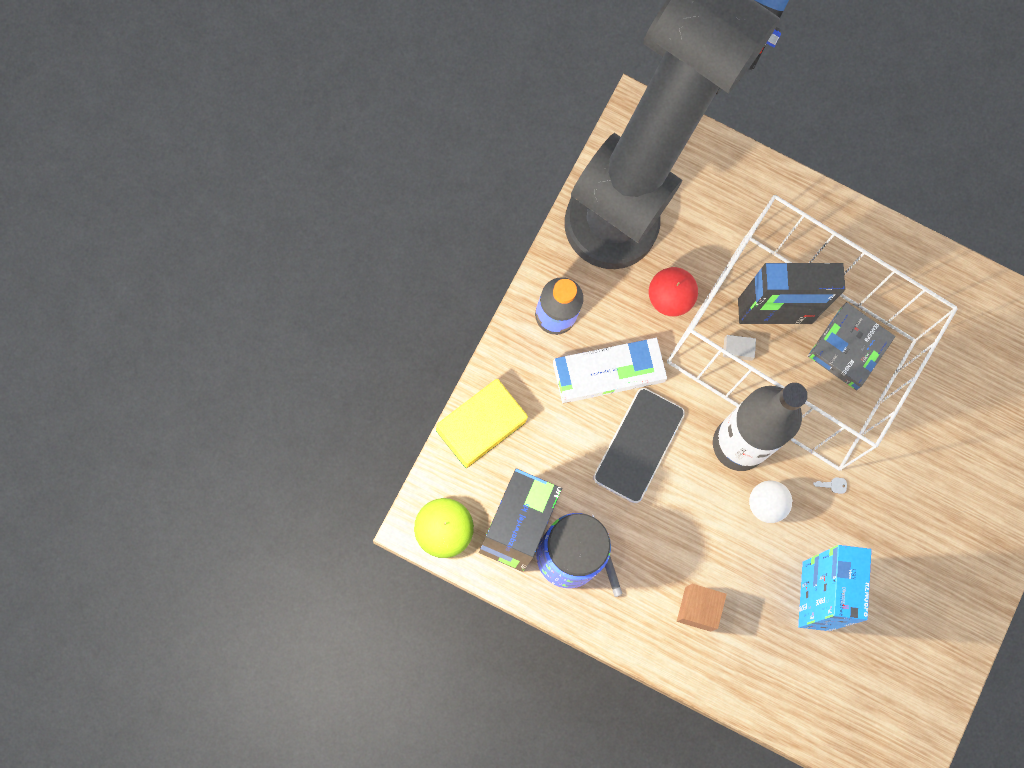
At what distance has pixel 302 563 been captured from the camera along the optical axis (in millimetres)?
2792

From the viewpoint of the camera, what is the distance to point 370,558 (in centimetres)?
280.3

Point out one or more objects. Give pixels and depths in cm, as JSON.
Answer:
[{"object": "box", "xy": [851, 346], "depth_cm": 220.9}]

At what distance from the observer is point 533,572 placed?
2133 mm

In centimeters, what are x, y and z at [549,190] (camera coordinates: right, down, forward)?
(6.9, -35.9, 298.5)

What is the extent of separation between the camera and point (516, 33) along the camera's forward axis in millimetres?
3052

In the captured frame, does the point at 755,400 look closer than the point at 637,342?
Yes

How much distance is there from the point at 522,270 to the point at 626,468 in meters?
0.310

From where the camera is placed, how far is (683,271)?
218.9 cm

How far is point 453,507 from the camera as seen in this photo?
2079 mm

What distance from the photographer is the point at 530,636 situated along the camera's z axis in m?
2.794

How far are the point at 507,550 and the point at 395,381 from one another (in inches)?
36.09

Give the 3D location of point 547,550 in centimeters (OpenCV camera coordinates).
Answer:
(4.5, 20.9, 202.6)

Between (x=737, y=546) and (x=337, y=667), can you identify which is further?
(x=337, y=667)

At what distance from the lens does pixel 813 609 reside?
6.809 feet

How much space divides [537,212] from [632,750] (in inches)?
38.64

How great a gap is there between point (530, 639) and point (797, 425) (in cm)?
94.2
